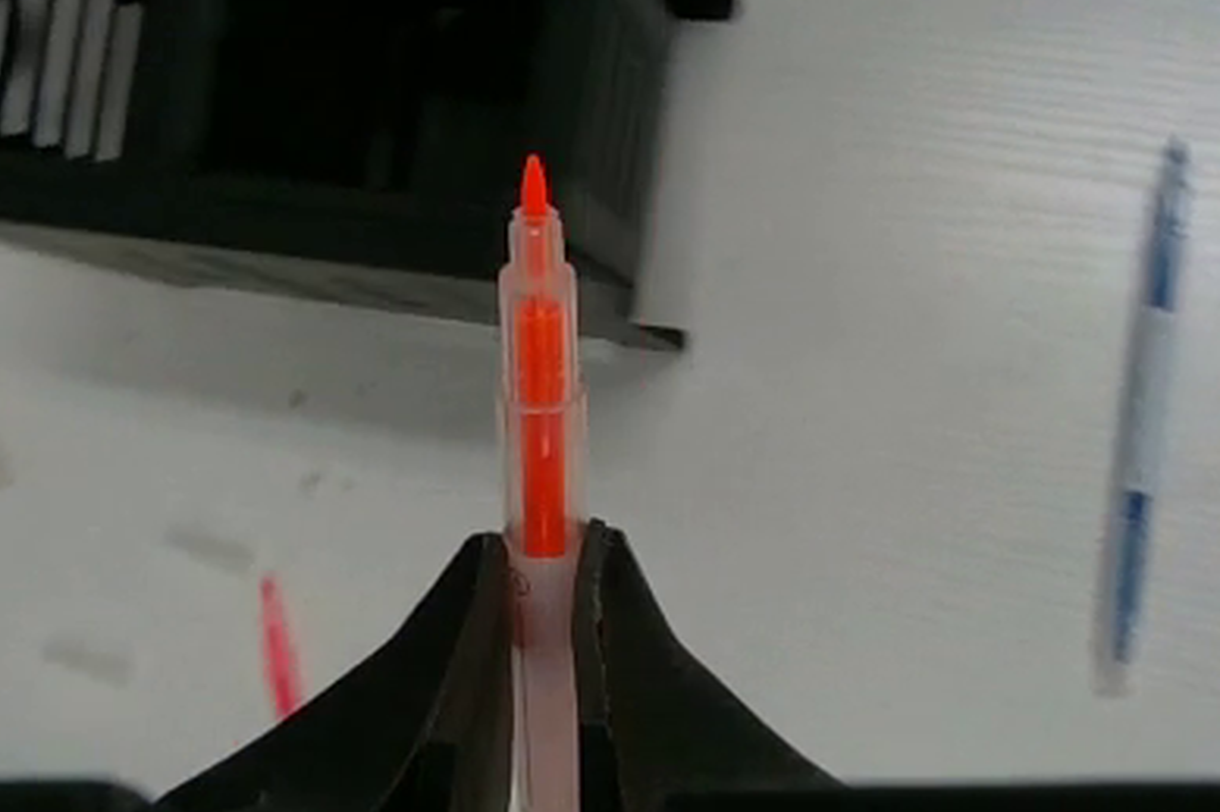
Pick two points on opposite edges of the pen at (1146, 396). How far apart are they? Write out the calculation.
Physical size ≈ 14.1 cm
Edges: (1118, 666), (1173, 142)
Size in the image = √((1173 - 1118)² + (666 - 142)²) = 527 px
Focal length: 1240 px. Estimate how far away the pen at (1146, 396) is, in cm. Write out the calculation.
Distance = focal length × physical size / size in the image = 1240 × 14.1 / 527 = 33.2 cm
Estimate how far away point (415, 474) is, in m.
0.385
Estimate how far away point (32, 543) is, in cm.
42.2
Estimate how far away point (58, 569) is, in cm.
41.9
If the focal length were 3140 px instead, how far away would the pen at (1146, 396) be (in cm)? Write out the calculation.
Distance = focal length × physical size / size in the image = 3140 × 14.1 / 527 = 84.0 cm
